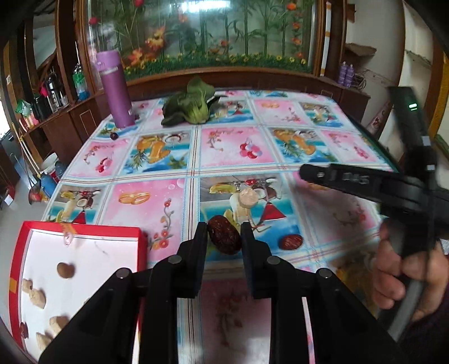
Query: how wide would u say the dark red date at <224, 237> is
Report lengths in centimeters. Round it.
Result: 2 cm.
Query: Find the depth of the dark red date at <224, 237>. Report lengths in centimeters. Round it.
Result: 11 cm.
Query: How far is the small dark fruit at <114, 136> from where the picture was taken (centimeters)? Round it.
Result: 34 cm.
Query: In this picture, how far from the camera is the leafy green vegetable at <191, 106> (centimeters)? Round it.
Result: 33 cm.
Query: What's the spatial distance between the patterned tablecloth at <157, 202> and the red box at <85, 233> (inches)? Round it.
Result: 5 in.
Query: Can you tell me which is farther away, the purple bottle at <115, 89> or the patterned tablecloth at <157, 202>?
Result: The purple bottle.
